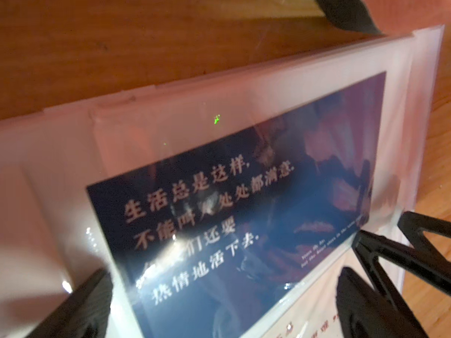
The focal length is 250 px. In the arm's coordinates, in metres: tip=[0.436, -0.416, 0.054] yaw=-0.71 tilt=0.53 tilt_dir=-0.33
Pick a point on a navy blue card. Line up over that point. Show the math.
Navy blue card: pixel (220, 223)
Where the gripper would land: (203, 251)
Error right in the image ≈ 0.009 m
Error up in the image ≈ 0.010 m
Image right, in the arm's axes = (cos(yaw), sin(yaw)) = (cos(-0.71), sin(-0.71)) = (0.758, -0.652)
Image up, in the arm's axes = (-sin(yaw), cos(yaw)) = (0.652, 0.758)
Move = error right × image right + error up × image up = 0.009 × (0.758, -0.652) + 0.010 × (0.652, 0.758) = (0.013, 0.002) m
Goal = tip + move = (0.436, -0.416) + (0.013, 0.002) = (0.449, -0.414) m
Length of the move = √(0.013² + 0.002²) = 0.013 m
Lined up before the move (within 0.02 m)? 0.013 < 0.02, so yes
